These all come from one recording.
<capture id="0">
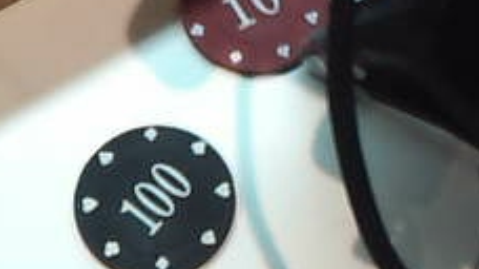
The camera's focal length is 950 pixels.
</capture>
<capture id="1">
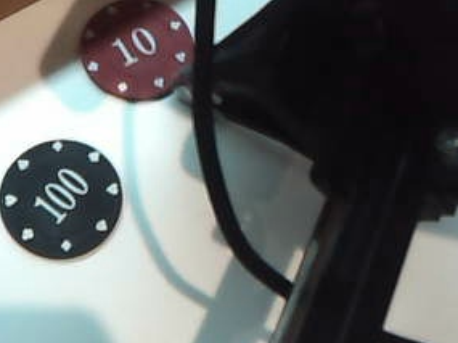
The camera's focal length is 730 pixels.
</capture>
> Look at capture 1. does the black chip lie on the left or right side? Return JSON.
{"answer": "left"}
